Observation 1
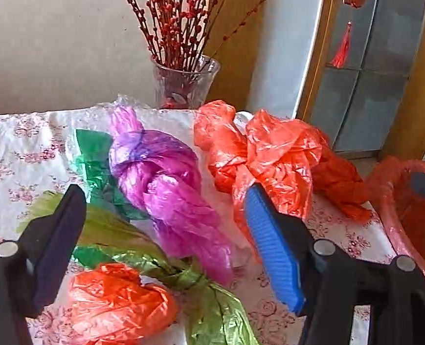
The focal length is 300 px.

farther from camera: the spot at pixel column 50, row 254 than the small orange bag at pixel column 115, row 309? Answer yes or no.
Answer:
no
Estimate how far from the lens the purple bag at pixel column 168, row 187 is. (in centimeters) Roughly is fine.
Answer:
22 cm
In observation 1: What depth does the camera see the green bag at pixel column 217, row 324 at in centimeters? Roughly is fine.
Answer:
19 cm
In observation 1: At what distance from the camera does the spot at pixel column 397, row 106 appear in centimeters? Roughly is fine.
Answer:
153 cm
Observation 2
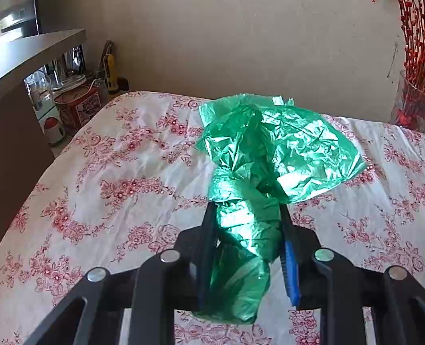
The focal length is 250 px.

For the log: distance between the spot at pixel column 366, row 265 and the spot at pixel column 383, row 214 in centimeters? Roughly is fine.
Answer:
6 cm
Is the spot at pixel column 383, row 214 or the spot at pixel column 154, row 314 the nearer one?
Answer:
the spot at pixel column 154, row 314
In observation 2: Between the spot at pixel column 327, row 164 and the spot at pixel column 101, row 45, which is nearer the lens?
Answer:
the spot at pixel column 327, row 164
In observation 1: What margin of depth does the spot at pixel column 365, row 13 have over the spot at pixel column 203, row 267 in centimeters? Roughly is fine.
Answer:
91 cm
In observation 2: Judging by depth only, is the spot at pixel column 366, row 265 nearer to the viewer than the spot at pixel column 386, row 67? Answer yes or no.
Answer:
yes
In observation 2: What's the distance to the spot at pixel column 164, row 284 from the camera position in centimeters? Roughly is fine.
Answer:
7 cm
